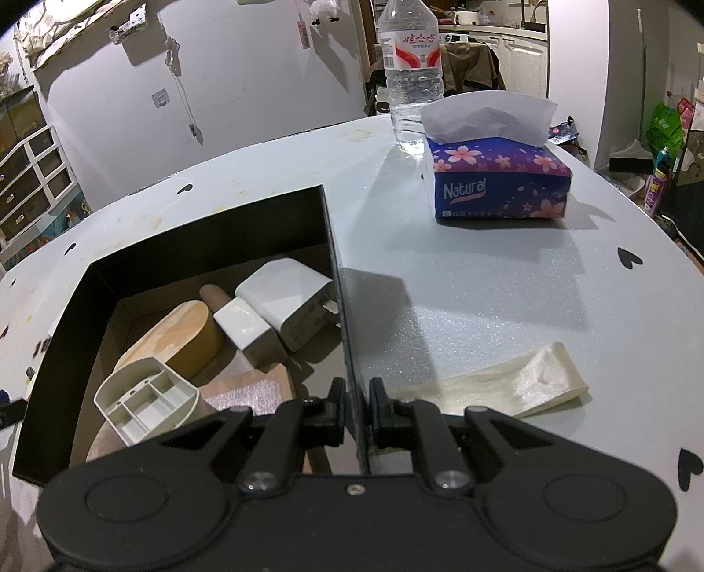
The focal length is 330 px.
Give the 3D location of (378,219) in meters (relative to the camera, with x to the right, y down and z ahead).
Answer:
(0.017, -0.074, 0.275)

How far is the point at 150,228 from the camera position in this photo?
0.353 meters

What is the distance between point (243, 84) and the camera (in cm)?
81.3

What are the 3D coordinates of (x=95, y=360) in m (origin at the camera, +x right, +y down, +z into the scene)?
(-0.194, 0.040, 0.181)

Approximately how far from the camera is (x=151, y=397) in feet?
0.475

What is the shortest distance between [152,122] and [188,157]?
0.197 m

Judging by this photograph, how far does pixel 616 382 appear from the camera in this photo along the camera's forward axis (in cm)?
14.3

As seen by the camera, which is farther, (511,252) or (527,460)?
(511,252)

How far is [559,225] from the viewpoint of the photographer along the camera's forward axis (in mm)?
239

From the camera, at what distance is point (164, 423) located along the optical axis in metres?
0.128

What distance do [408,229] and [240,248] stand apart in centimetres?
13.2

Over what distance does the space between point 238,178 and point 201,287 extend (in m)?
0.230

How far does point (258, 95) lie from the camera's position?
33.51 inches

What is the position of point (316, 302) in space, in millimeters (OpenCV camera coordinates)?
(-24, -2, 185)

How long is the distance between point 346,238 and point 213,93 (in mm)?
941

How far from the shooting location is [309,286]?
187mm

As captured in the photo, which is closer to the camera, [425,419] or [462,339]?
[425,419]

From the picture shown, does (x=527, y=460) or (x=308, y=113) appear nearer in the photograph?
(x=527, y=460)

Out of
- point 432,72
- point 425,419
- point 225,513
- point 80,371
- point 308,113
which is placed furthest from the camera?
point 308,113

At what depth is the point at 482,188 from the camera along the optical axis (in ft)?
0.745

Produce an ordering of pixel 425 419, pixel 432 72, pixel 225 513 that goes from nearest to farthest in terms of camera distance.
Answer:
pixel 225 513
pixel 425 419
pixel 432 72

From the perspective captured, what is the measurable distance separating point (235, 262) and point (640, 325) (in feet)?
0.947

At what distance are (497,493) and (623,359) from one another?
17.1cm
